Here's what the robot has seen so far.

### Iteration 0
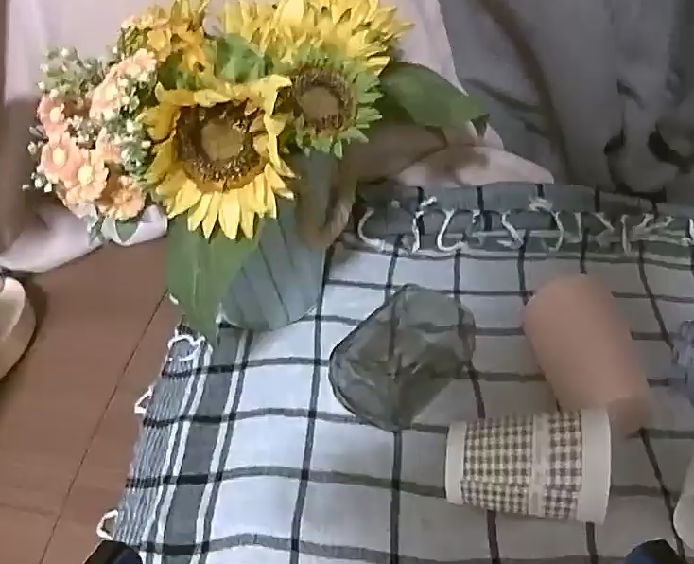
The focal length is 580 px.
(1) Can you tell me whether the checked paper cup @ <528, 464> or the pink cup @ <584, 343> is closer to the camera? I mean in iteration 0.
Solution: the checked paper cup

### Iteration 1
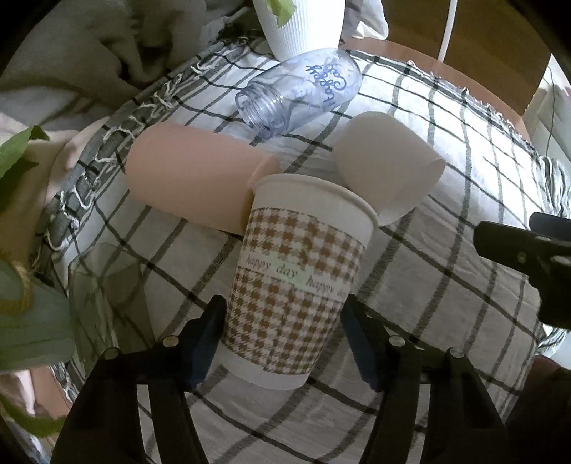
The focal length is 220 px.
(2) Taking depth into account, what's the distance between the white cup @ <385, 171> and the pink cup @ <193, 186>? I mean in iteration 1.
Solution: 4.4 inches

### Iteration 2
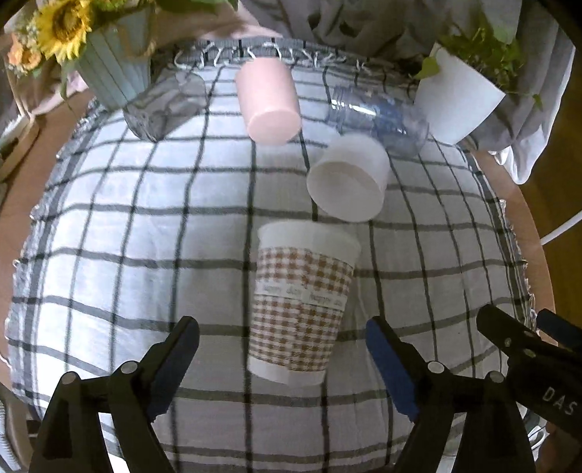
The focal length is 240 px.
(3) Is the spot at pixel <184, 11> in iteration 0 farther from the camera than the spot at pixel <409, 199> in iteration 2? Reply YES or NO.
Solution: YES
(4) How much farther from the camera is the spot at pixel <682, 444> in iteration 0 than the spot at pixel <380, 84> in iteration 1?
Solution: 5.1 inches
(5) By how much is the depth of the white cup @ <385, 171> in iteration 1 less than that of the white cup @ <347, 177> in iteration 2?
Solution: 2.9 inches
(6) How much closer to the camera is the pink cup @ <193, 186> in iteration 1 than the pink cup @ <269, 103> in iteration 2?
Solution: 3.6 inches
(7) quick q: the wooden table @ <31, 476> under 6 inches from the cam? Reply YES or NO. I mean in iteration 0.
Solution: NO
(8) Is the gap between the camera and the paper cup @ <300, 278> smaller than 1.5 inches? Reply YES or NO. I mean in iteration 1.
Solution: NO
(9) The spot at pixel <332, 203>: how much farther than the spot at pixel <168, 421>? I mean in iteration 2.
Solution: 3.6 inches
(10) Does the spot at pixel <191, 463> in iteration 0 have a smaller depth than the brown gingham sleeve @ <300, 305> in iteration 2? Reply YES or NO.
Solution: NO
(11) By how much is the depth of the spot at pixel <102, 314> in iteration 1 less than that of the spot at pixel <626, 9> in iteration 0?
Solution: 10.9 inches
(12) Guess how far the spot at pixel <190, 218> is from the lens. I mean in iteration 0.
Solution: 13.3 inches
